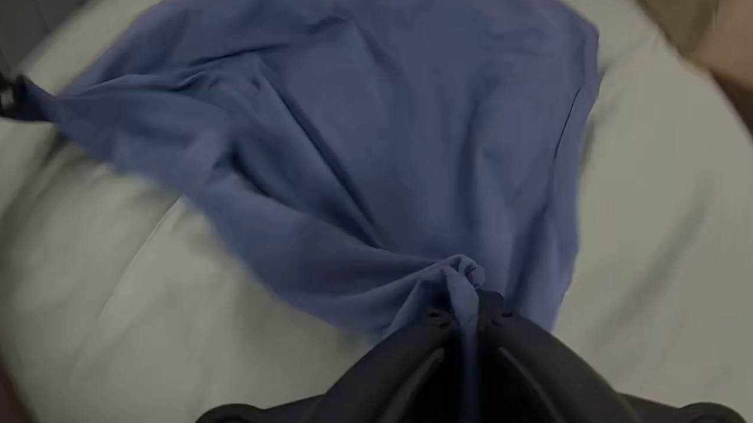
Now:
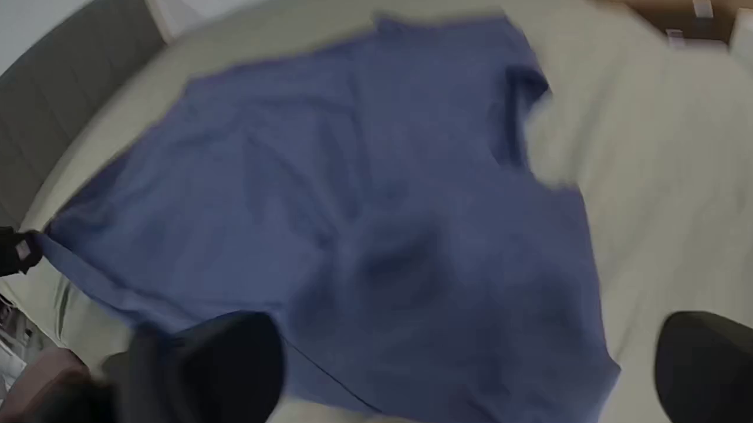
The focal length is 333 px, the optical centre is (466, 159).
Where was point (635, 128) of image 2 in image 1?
[717, 283]
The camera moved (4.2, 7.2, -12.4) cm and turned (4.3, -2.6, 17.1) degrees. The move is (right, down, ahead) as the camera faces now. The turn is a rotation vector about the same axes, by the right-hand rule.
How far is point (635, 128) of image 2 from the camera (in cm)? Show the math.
Same point in image 1: (717, 283)
Lens distortion: too large to triangulate
Depth ≈ 29.0 cm
